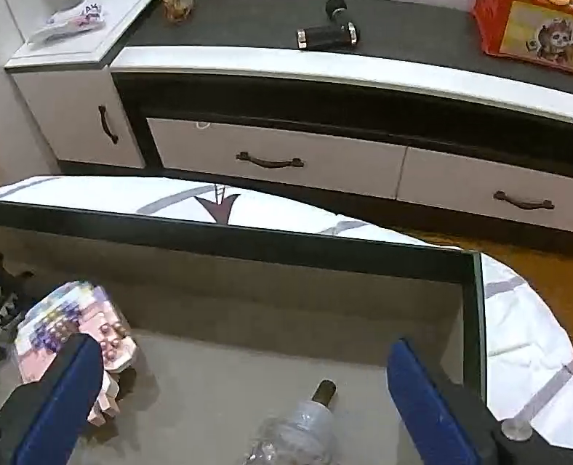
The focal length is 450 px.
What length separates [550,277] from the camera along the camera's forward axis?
972 millimetres

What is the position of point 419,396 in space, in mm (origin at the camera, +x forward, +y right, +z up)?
(98, 32, -38)

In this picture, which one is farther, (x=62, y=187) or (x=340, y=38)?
(x=340, y=38)

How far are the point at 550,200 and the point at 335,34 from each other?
0.599 m

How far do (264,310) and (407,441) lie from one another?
3.28 inches

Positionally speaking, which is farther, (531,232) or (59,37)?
(531,232)

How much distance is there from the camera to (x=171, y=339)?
0.621 feet

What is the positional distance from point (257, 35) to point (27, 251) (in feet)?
2.702

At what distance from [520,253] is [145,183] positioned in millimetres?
1026

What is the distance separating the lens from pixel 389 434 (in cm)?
16.4

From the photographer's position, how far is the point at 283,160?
1.016 m

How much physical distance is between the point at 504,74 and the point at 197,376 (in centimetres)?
87.6

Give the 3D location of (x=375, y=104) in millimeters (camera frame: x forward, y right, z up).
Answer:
(836, 176, 247)

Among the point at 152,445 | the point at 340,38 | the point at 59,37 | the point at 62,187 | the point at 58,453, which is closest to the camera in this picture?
the point at 58,453

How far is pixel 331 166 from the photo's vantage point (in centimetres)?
100.0

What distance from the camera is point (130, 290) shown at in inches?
7.87

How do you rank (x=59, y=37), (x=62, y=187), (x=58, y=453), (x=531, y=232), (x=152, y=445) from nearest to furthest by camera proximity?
(x=58, y=453), (x=152, y=445), (x=62, y=187), (x=59, y=37), (x=531, y=232)

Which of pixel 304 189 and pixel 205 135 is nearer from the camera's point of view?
pixel 205 135

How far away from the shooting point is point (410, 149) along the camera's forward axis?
0.895 m

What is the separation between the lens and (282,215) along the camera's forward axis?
0.233 metres

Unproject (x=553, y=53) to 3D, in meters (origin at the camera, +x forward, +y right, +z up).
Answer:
(0.789, 0.587, 0.378)

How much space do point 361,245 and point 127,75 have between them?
878 millimetres

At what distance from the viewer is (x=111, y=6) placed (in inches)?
37.94
